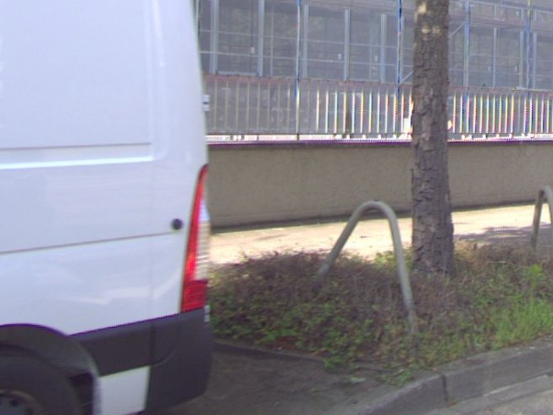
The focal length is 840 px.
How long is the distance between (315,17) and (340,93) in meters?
9.08

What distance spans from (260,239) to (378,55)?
12.3 metres

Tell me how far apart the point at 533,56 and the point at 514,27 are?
1.15 metres

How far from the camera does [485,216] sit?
10.9 m

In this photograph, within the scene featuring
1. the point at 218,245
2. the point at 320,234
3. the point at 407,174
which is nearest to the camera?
the point at 218,245

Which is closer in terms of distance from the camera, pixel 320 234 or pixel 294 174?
pixel 320 234

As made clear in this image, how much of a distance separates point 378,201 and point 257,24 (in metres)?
13.4

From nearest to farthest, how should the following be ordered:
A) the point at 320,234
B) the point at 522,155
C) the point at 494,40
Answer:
the point at 320,234 < the point at 522,155 < the point at 494,40

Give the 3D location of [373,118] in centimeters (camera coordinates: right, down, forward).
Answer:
(265, -228, 2244)

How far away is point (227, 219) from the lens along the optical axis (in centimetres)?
962

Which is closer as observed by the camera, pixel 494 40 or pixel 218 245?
pixel 218 245

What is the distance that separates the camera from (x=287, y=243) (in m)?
8.75

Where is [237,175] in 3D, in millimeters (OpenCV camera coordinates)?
(-416, -355, 9634)

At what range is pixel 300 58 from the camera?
19.0 m

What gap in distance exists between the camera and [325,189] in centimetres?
1033

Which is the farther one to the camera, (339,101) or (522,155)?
(522,155)

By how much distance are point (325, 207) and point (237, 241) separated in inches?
76.5

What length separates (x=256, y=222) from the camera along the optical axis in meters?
9.83

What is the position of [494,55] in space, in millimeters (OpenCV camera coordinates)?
(6039, -4008, 22485)

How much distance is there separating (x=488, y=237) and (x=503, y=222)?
134 cm

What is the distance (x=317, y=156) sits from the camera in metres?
10.2

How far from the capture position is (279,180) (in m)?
9.97

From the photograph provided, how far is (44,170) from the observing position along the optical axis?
3327mm
